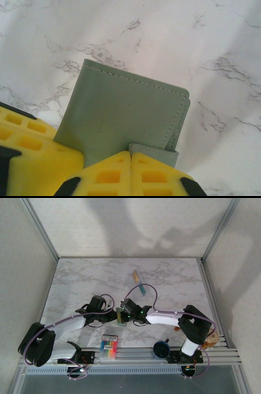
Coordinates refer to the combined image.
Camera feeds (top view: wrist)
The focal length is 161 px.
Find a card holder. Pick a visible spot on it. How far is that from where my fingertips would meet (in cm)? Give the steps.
Where the fingertips would meet: pixel (131, 161), depth ~ 9.3 cm
Card holder: pixel (122, 110), depth ~ 8.6 cm
Ahead = object depth - fingertip depth = 8.6 - 9.3 = -0.7 cm
Right of the fingertips ~ -0.5 cm
Down from the fingertips ~ -3.0 cm
Distance = sqrt(ahead**2 + right**2 + down**2) = sqrt((-0.7)**2 + (-0.5)**2 + (-3.0)**2) = 3.1 cm
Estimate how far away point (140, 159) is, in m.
0.081
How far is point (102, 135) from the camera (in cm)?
9.0
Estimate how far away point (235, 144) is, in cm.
11.7
